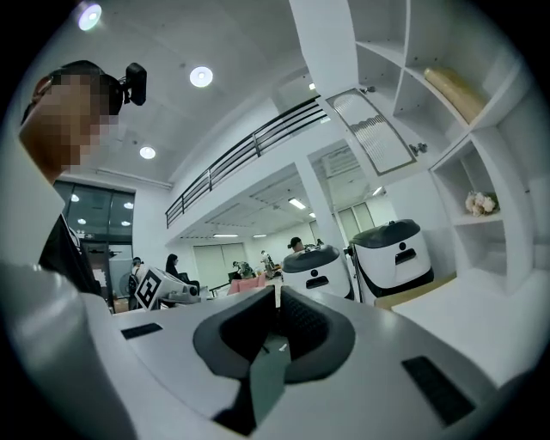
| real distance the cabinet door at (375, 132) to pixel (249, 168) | 226 cm |
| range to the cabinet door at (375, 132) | 46 cm |
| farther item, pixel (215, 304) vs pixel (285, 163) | pixel (285, 163) |
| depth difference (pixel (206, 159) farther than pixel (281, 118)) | 128 cm |
